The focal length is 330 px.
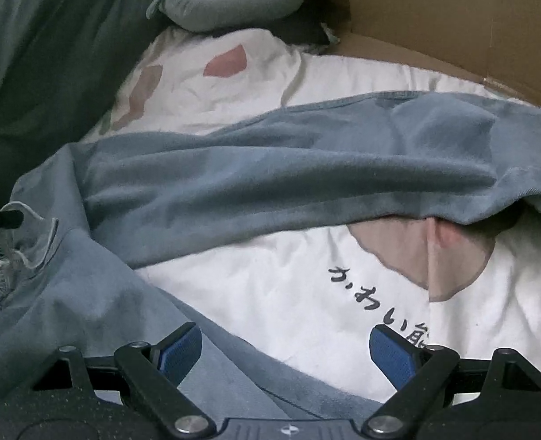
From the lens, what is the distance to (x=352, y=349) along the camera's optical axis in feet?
0.713

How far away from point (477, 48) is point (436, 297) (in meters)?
0.389

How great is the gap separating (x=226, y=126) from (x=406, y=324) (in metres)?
0.328

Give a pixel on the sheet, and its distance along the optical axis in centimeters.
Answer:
(516, 327), 18.1 centimeters

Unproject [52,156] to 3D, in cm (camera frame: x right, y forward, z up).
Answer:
(-39.5, 49.5, 12.4)

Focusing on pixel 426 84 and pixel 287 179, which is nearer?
pixel 287 179

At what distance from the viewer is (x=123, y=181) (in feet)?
1.356

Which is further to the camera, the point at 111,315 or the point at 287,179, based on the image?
the point at 287,179

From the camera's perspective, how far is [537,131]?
0.873ft

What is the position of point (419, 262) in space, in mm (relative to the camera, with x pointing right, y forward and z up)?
(117, 239, -32)

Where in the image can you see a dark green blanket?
[29,61]

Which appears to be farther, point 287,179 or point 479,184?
point 287,179

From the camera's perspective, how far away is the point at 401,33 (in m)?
0.472

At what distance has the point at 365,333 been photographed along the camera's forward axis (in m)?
0.221

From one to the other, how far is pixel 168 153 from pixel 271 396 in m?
0.301

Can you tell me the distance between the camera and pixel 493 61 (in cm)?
35.4

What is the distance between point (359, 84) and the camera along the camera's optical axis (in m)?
0.404

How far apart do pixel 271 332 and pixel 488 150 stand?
0.768 feet

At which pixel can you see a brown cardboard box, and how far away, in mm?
[472, 17], 338 mm

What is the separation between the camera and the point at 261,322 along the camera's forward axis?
0.831 ft
